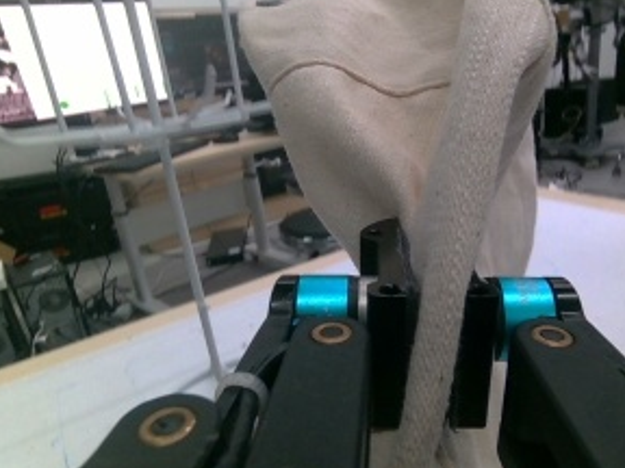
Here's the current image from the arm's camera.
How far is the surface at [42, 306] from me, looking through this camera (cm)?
158.2 cm
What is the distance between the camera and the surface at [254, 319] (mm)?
473 mm
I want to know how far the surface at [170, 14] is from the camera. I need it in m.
1.825 m
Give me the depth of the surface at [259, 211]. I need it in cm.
222.3 cm
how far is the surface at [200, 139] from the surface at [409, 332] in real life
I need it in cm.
183.3 cm
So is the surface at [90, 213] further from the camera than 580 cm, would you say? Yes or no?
no
